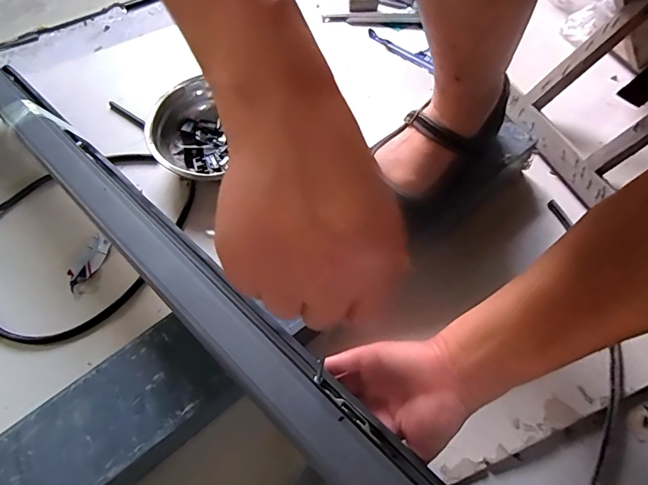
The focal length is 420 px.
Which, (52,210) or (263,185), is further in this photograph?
(52,210)

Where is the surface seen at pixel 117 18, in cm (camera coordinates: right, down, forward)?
(-41.6, -45.3, 81.0)

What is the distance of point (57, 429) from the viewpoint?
14.21 inches

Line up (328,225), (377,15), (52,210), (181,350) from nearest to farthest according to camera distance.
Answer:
(328,225) < (181,350) < (52,210) < (377,15)

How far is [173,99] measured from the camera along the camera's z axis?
0.587m

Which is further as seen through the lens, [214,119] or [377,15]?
[377,15]

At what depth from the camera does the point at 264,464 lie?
39.6cm

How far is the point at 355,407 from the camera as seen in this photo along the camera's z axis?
35.0 cm

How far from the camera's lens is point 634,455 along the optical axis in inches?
16.28

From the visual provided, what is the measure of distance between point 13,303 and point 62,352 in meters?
0.091

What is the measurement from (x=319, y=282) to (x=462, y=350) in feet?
0.601

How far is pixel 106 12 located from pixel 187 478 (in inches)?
34.10

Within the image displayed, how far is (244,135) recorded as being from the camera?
180mm

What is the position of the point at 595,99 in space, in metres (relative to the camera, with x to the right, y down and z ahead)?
(0.397, -0.212, 0.658)

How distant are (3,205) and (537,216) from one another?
71.2cm

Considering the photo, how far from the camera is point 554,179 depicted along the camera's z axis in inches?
22.19

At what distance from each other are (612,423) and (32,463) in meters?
0.526

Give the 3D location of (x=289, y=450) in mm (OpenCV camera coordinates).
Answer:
(-34, 198, 398)

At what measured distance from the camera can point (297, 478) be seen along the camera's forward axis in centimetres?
38.7

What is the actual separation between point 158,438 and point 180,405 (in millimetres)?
32

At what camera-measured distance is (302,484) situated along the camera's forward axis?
385 mm

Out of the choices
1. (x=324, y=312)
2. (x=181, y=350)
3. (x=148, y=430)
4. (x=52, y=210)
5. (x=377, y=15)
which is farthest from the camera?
(x=377, y=15)

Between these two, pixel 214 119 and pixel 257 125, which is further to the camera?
pixel 214 119
